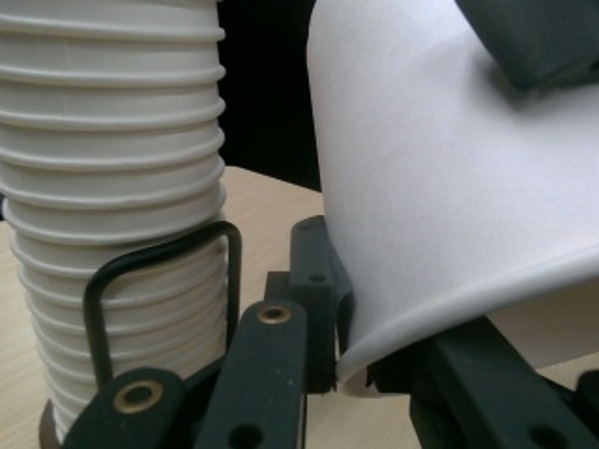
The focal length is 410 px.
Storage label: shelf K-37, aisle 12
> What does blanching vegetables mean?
Briefly boiling, then chilling them
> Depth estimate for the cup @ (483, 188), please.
Depth: 69 millimetres.
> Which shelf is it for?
It goes on shelf K-37.
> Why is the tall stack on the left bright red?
It isn't red; it's white.
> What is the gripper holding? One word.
Cup
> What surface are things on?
They are on a light wood-look tabletop.
